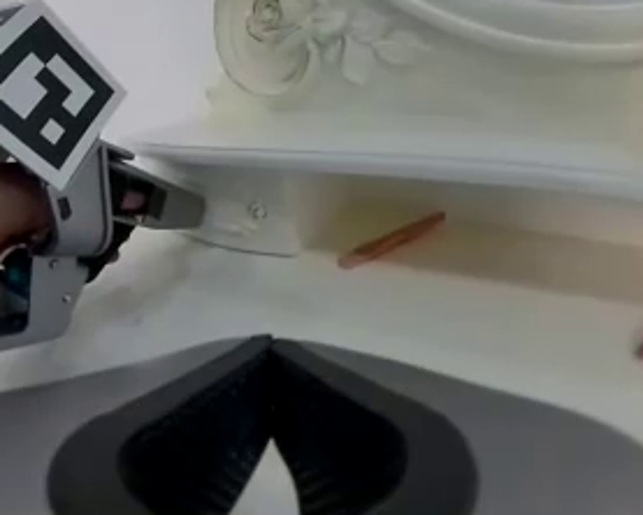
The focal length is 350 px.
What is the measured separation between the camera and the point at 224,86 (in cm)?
33.3

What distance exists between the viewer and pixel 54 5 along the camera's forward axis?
440 millimetres

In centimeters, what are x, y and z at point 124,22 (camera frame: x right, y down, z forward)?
(-28.5, -32.8, 38.0)

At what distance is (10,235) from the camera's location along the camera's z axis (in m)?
0.13

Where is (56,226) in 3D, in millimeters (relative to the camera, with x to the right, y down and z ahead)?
(-112, -9, 126)

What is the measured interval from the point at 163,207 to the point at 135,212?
1.8 centimetres

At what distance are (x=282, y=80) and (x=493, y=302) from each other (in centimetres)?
25.8

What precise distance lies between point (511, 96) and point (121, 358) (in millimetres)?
317

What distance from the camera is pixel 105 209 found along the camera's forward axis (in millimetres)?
146

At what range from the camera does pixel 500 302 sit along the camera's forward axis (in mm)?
211

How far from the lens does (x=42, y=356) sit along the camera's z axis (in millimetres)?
184

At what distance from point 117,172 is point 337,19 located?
0.22m

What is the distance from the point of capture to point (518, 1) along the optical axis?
0.18 metres

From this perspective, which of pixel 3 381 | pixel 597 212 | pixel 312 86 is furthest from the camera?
pixel 312 86

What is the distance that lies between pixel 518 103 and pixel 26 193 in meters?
0.32

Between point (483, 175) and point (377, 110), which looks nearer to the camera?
point (483, 175)

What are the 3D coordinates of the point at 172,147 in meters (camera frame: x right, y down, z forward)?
(-0.109, -0.078, 0.232)

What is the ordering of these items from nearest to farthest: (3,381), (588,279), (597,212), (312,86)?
(3,381), (588,279), (597,212), (312,86)

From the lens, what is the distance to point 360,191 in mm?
323

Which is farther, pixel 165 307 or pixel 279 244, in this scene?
pixel 279 244

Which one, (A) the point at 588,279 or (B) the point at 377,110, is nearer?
(A) the point at 588,279

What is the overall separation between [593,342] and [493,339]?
0.188 feet

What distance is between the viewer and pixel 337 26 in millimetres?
255
